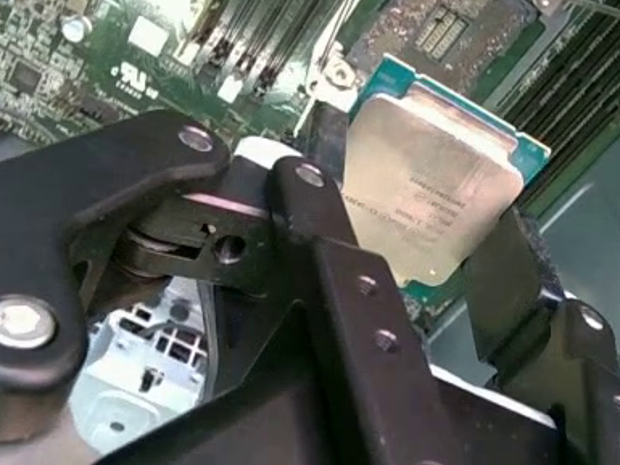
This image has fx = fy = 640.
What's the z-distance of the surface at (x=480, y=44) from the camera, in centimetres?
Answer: I'd estimate 24.7 cm.
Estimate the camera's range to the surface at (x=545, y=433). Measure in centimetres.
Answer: Depth: 8.8 cm.
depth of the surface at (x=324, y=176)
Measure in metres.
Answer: 0.114 m or so.
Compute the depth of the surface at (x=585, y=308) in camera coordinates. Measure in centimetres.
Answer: Looks like 12.0 cm.
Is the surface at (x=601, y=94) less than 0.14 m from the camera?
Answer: No.
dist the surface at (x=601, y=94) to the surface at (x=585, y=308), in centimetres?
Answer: Close to 16.3 cm.
